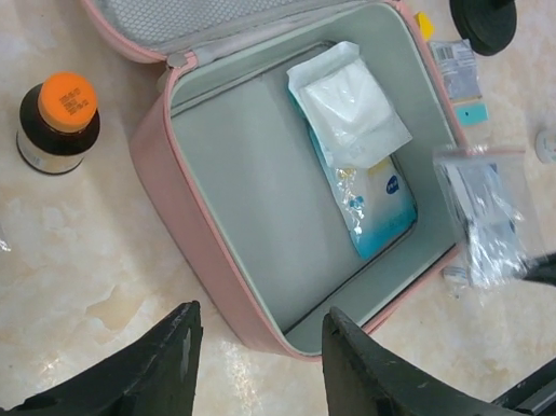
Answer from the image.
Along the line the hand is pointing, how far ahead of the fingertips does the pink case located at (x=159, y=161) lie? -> That'd be 17.2 cm.
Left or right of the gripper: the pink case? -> Left, judging by the image.
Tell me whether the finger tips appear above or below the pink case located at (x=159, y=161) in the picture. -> The finger tips appear below the pink case located at (x=159, y=161) in the picture.
